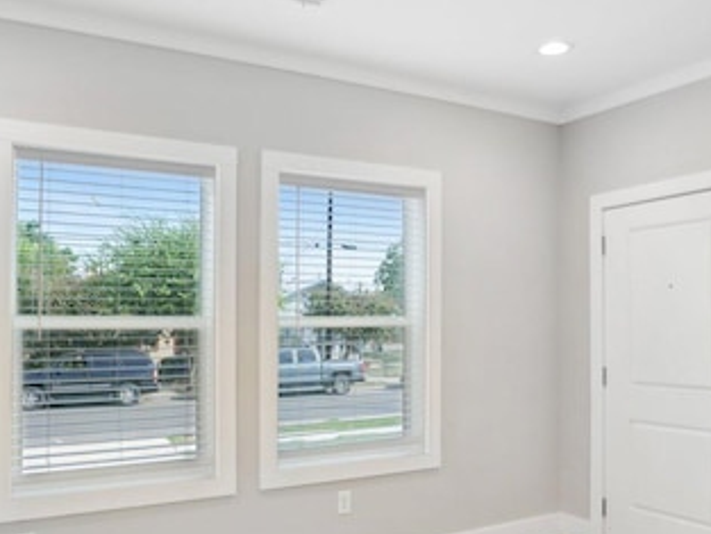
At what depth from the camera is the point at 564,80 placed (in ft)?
13.4

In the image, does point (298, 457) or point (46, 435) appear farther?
point (298, 457)

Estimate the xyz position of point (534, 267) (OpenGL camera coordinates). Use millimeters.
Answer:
(1115, -10, -4458)

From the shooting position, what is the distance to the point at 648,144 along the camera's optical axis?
4036 mm

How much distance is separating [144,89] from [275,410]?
1.60m

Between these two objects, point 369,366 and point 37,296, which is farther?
point 369,366

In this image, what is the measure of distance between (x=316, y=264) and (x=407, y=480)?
4.21ft

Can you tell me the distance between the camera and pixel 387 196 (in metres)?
4.05

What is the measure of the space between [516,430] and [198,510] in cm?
199

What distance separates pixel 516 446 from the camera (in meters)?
4.28

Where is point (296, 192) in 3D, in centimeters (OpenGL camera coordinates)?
(-30, 37, -375)

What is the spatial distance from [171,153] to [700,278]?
271 cm

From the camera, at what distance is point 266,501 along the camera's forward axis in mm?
3457

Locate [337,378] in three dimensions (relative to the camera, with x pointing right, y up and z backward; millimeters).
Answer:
(-96, -603, -3816)

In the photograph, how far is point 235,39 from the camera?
352 cm

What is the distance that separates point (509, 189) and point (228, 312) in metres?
1.94

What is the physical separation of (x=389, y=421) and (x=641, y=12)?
235 cm

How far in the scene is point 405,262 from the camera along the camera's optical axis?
409 cm

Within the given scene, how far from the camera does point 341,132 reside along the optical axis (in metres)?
3.84

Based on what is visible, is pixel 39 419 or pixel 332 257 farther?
pixel 332 257

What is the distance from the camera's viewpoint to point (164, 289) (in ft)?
11.0
